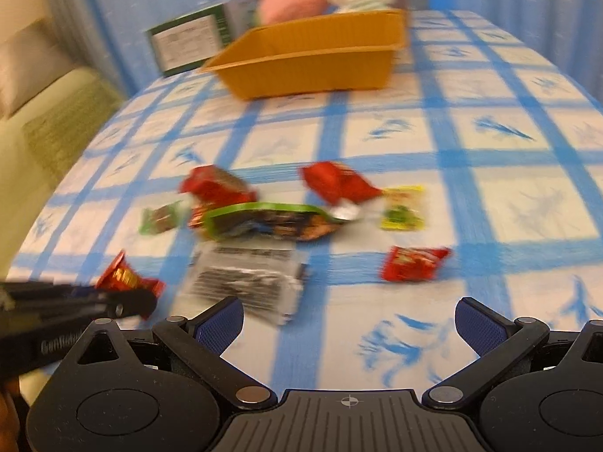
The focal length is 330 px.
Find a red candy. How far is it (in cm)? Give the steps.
Location: (405, 265)
Opposite edges: (384, 263), (439, 265)
Apparent size = sqrt((439 - 384)^2 + (265 - 263)^2) = 55 px
Physical size ≈ 3.5 cm
Distance from the camera = focal length * physical size / apparent size = 330 * 3.5 / 55 = 21.0 cm
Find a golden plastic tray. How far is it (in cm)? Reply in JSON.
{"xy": [326, 52], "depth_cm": 33.9}
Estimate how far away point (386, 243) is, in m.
0.230
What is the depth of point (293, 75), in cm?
37.6
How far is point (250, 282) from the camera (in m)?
0.198
